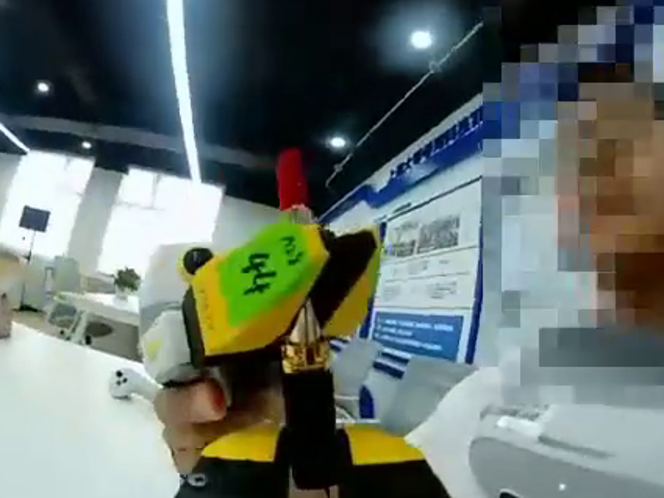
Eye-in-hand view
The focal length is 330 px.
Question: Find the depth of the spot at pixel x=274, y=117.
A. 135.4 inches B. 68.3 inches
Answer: A

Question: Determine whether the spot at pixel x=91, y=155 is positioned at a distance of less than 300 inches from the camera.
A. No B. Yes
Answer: B

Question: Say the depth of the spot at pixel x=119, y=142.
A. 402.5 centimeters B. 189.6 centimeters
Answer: A

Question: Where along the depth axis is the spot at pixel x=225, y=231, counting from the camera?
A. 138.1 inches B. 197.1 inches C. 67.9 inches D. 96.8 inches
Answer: B

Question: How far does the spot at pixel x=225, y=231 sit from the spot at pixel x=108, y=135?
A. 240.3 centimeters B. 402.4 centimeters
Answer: A

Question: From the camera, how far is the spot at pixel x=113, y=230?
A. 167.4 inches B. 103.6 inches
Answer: A

